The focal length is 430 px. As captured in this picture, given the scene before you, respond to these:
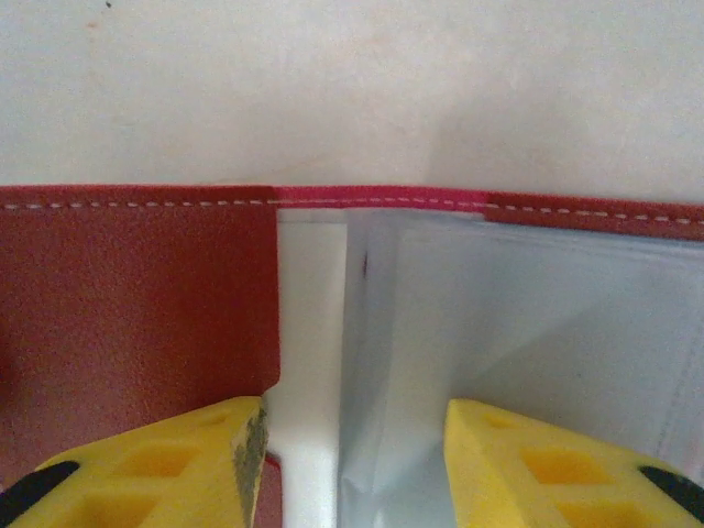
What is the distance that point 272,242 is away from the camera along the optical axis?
0.096 metres

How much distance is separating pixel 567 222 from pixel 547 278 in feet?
0.038

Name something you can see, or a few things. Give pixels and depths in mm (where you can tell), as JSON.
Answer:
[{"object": "grey inner leaf", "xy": [528, 318], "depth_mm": 88}, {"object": "wallet", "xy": [133, 286]}]

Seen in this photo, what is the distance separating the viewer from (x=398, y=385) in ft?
0.329

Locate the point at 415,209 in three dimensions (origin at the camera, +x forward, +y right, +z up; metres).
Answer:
(0.090, 0.014, 0.011)

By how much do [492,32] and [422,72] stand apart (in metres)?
0.014

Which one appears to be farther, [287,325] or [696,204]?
[287,325]

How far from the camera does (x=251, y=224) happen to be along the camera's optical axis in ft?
0.306

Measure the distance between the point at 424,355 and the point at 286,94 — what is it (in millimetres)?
65

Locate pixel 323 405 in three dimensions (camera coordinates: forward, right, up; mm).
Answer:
(107, -6, -35)

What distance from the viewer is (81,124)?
11.0cm

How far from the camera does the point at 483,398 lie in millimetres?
94

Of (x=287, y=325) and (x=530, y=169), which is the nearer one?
(x=530, y=169)

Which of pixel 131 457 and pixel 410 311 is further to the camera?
pixel 410 311

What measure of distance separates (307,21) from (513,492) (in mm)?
92

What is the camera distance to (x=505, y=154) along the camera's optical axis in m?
0.082

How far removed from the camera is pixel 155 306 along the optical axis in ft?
0.303

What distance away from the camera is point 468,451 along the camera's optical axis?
0.262 feet
